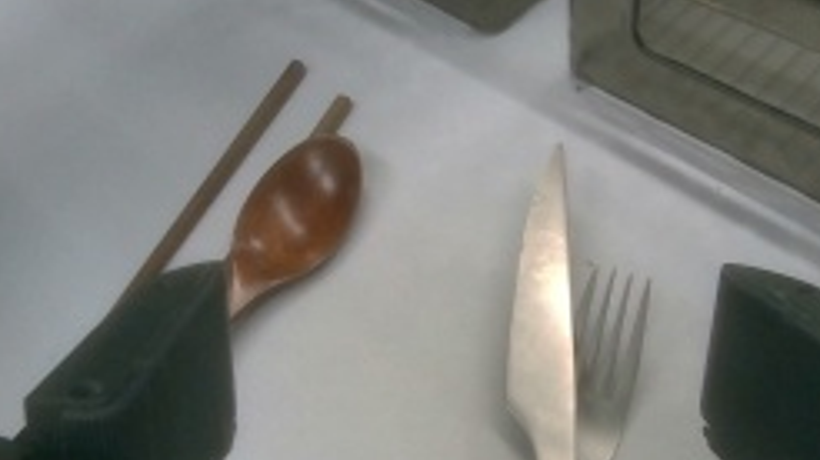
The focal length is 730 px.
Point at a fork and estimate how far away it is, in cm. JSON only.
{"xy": [608, 331], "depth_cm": 23.9}
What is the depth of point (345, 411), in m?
0.242
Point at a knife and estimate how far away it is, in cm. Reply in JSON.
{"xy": [541, 341], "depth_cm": 22.4}
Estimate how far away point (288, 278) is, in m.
0.265
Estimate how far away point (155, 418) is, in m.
0.074
